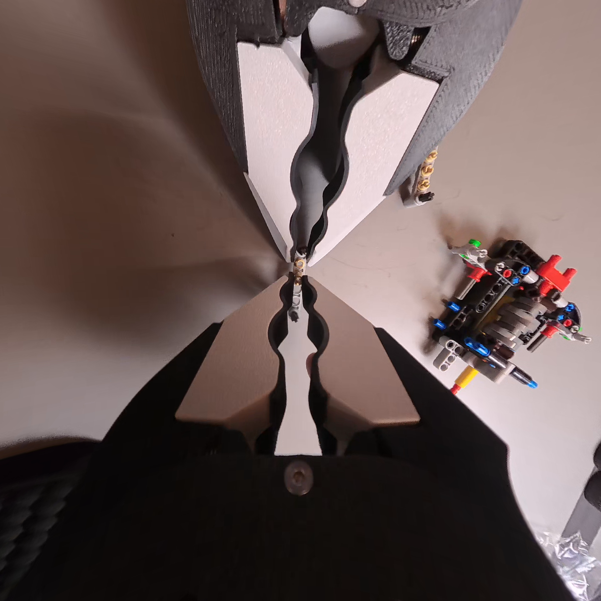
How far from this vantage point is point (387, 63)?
86 mm

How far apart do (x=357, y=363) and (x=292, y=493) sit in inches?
1.62

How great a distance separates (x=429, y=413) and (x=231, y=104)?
116 millimetres

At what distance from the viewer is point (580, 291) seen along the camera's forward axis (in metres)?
0.199

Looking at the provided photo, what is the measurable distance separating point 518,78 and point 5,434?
405mm

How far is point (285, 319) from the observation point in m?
0.103

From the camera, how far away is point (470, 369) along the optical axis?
7.02 inches

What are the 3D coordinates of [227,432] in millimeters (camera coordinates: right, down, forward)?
(-18, 32, 61)

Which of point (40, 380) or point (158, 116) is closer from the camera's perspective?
point (158, 116)

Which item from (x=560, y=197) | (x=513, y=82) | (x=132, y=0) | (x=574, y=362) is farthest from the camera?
(x=574, y=362)

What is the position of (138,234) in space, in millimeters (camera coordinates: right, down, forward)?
(-98, -39, 152)

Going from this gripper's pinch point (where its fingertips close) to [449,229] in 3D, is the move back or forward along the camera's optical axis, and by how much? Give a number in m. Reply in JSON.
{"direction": "forward", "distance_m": 0.022}

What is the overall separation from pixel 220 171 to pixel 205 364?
0.396 feet

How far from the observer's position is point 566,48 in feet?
0.509

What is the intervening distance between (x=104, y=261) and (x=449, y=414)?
0.188 metres

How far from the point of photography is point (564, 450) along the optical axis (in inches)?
9.43

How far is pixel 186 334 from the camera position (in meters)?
0.170

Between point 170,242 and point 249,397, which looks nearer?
point 249,397

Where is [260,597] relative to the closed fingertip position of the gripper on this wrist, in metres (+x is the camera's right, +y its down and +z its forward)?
(-0.006, 0.058, -0.116)

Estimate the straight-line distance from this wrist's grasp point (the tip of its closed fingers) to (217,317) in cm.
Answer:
6.4

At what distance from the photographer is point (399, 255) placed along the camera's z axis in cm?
17.5

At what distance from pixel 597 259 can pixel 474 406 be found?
0.481ft

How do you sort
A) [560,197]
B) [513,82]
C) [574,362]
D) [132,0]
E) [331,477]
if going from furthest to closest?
[574,362] > [560,197] > [513,82] > [132,0] > [331,477]

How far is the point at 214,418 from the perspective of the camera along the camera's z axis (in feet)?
0.210

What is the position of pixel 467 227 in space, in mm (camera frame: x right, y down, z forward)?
(116, -51, 176)

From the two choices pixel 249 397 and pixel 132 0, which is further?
pixel 132 0

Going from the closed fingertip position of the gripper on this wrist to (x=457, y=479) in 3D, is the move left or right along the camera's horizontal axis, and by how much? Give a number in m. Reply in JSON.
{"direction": "right", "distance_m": 0.033}
